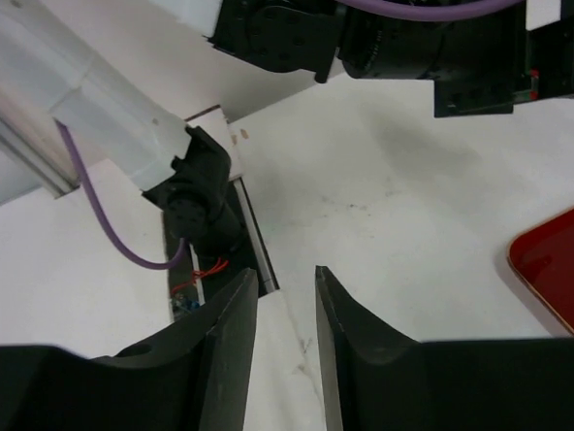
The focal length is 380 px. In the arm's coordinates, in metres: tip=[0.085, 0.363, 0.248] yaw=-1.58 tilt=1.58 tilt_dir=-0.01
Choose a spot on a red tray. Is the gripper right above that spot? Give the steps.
Red tray: at (558, 257)
Where the gripper would land: (368, 421)
Offset right in the picture ≈ 0.193 m
Offset up in the picture ≈ 0.122 m
Picture right, in the arm's axes = (cos(yaw), sin(yaw)) = (cos(-1.58), sin(-1.58)) = (-0.009, -1.000)
Picture up, in the arm's axes = (-sin(yaw), cos(yaw)) = (1.000, -0.009)
Move = offset right × picture right + offset up × picture up = 0.193 × (-0.009, -1.000) + 0.122 × (1.000, -0.009) = (0.120, -0.194) m
New position = tip + move = (0.085, 0.363) + (0.120, -0.194) = (0.205, 0.169) m
Distance to move = √(0.120² + (-0.194)²) = 0.228 m
Lined up (within 0.02 m)? 0.228 ≥ 0.02, so no
